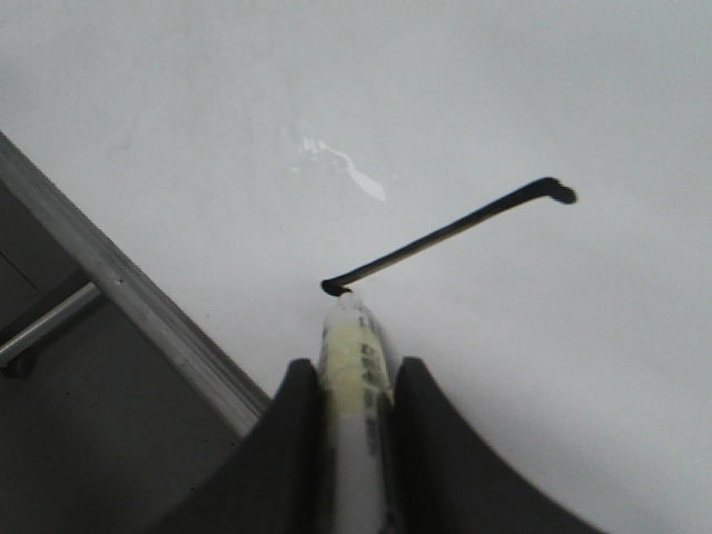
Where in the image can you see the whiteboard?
(x=501, y=90)
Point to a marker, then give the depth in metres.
(x=354, y=368), 0.110 m
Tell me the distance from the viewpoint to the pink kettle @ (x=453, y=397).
not visible
